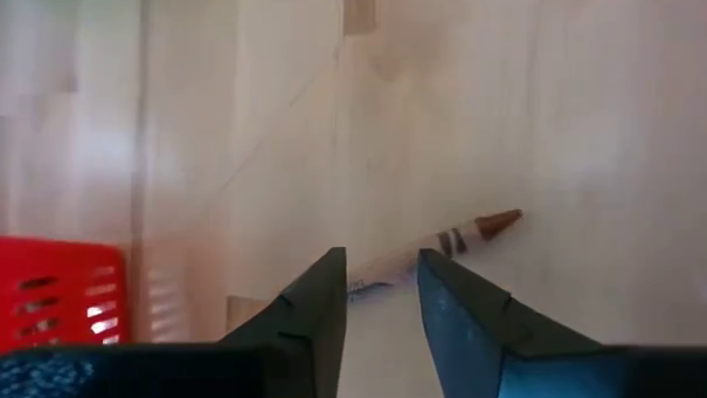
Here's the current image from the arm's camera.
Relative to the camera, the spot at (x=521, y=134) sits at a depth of 119 mm.
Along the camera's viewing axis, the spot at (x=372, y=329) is 132 mm out.
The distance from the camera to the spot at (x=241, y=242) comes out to 150 mm.
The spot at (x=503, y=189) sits 120 mm from the camera.
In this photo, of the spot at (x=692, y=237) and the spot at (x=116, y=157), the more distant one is the spot at (x=116, y=157).
